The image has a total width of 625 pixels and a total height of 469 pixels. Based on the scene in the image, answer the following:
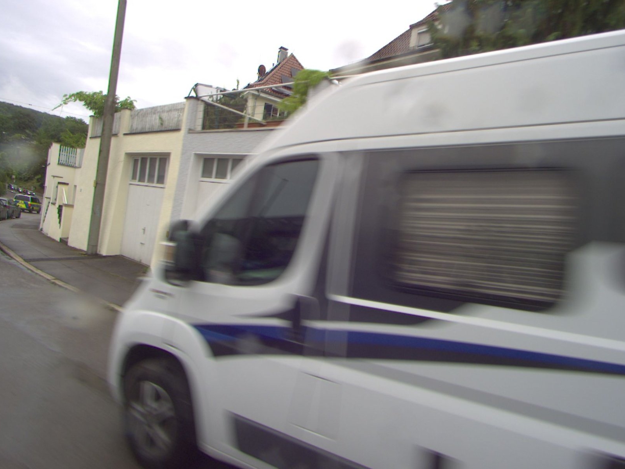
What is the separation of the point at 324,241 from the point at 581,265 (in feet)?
3.33

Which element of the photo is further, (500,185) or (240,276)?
(240,276)

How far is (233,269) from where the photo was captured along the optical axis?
219cm

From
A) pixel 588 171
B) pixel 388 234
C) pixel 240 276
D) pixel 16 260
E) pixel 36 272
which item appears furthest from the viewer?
pixel 16 260

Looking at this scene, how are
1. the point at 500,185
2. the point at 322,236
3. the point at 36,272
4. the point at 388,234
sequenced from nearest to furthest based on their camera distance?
the point at 500,185 < the point at 388,234 < the point at 322,236 < the point at 36,272

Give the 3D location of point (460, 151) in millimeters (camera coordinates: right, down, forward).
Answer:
(594, -323, 1571)

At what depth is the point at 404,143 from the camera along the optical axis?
5.72ft

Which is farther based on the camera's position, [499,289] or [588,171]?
[499,289]

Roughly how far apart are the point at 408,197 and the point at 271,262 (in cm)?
78

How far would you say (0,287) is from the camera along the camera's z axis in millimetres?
6936

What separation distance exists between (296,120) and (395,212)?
2.55 ft

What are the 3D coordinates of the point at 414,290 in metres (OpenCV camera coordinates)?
(0.45, 0.24, 1.70)

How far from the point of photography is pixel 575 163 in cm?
133

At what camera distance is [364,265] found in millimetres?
1707

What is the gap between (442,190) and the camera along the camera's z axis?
5.30 feet

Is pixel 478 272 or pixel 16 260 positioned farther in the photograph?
pixel 16 260

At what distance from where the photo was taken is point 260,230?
292cm

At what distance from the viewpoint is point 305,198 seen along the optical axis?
3.00 meters

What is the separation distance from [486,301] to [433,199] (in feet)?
1.76

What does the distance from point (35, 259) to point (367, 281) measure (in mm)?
11797

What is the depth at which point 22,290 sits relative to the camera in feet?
22.9

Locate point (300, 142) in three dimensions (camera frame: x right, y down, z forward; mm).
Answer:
(-62, -466, 2046)

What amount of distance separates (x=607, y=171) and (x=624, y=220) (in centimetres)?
17
